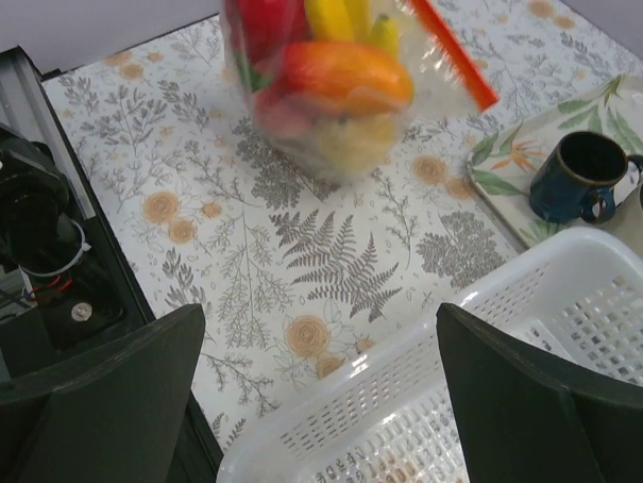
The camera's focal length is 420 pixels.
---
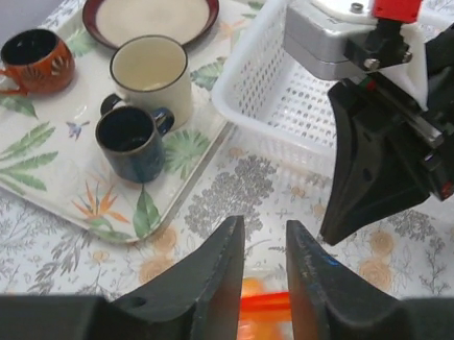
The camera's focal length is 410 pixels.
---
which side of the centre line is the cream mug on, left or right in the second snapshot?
left
